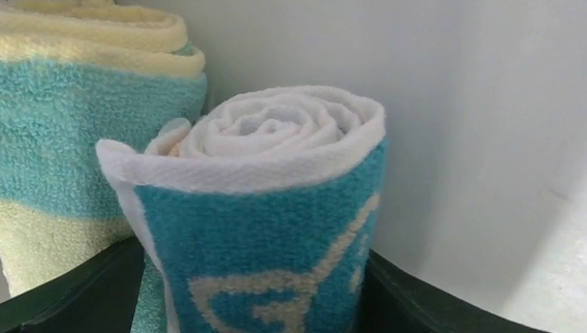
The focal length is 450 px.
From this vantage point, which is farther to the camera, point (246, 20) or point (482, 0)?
point (246, 20)

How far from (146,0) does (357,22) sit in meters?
0.072

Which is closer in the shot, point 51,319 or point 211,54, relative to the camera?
point 51,319

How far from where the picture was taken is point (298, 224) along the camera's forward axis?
0.086m

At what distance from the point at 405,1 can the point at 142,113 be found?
7.3 centimetres

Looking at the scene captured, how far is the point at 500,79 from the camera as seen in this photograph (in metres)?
0.116

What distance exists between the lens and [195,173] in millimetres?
84

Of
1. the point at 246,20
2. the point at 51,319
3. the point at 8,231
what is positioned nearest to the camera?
the point at 51,319

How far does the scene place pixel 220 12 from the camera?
14.0 cm

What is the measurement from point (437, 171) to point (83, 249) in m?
0.102

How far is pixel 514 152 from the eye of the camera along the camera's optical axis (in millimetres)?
121

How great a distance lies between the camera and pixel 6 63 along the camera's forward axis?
9.2 centimetres

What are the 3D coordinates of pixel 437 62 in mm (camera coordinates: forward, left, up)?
(121, -37, 27)

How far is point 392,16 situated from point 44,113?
9.0cm

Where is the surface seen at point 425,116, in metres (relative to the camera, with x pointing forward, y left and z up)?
(0.128, -0.036, 0.014)

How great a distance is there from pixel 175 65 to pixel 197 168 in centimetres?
3.7

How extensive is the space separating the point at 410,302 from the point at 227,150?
4.9 centimetres

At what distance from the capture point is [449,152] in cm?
12.8

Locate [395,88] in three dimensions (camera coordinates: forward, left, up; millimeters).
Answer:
(128, -28, 22)

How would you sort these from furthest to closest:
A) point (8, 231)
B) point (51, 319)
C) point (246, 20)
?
point (246, 20) > point (8, 231) > point (51, 319)

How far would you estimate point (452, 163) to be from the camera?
0.424 feet

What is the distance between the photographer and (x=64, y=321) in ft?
0.269

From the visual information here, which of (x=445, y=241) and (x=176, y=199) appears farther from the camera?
(x=445, y=241)
